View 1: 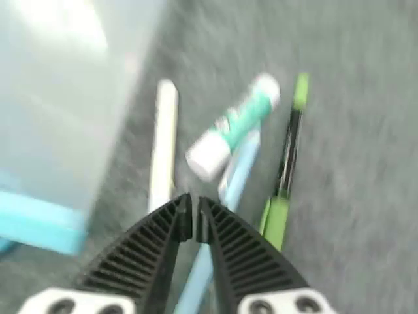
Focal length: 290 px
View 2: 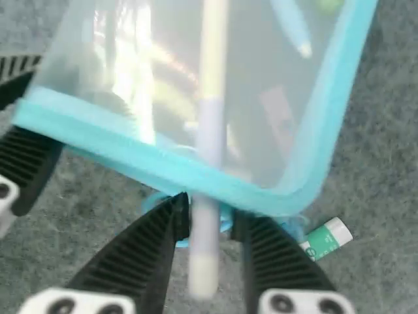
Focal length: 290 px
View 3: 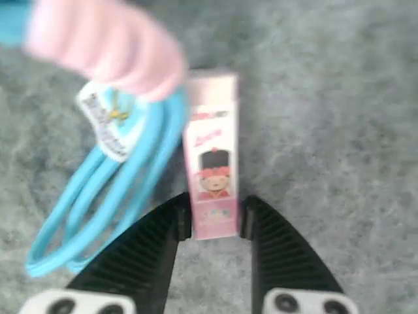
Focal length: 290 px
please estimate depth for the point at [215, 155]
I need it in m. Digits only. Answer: 0.104
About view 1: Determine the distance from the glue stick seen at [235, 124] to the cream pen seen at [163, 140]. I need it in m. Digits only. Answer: 0.047
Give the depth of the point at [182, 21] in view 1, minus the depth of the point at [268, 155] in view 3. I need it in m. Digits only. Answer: 0.099
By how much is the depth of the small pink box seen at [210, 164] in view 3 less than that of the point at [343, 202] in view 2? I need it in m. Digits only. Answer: 0.128
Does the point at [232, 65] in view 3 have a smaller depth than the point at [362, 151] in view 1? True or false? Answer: true
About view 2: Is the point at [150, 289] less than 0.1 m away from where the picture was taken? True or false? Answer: true
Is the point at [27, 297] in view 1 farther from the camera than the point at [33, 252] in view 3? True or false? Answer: true
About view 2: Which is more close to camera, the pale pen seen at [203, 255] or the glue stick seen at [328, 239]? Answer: pale pen
